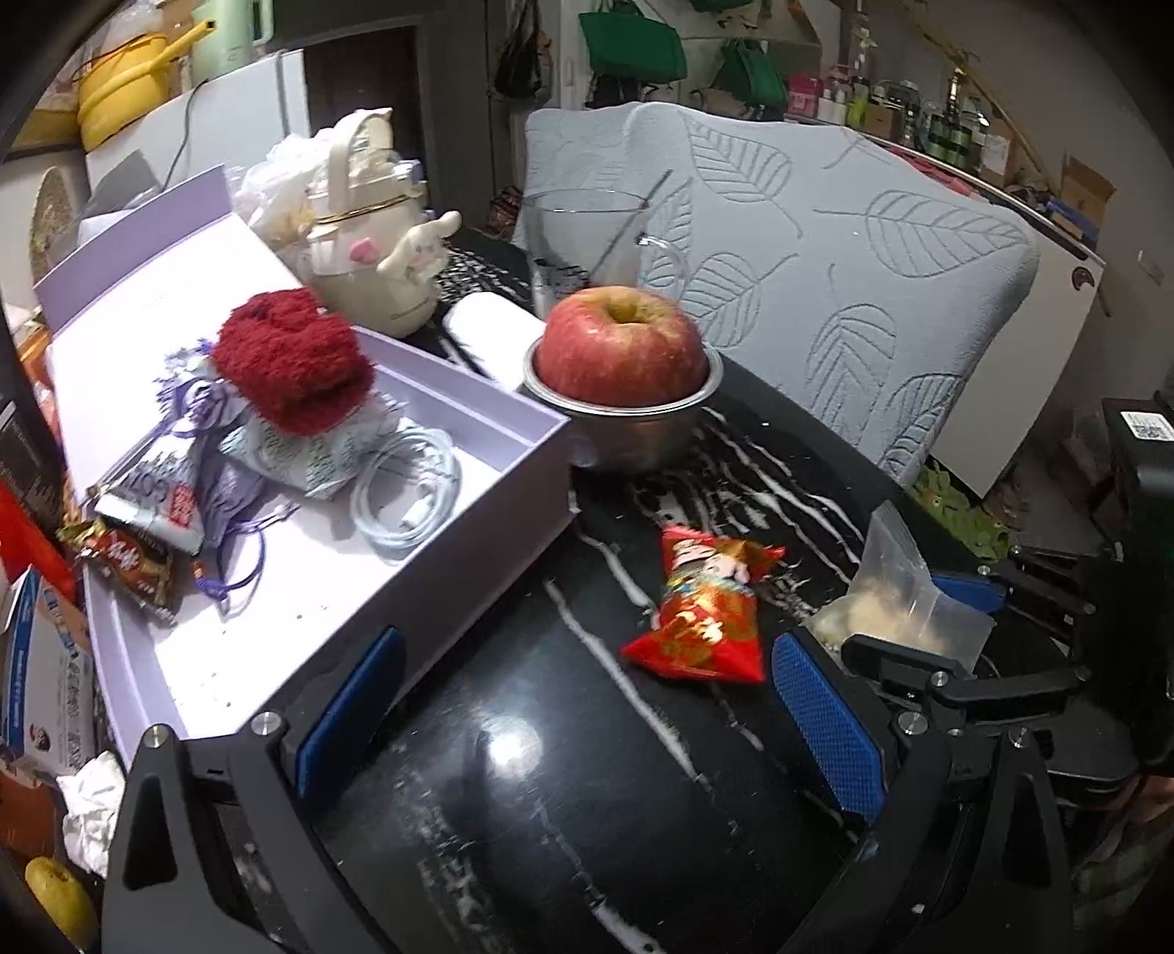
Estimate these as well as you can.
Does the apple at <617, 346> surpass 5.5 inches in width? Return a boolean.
False
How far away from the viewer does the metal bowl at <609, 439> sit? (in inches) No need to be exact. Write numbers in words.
Eight inches.
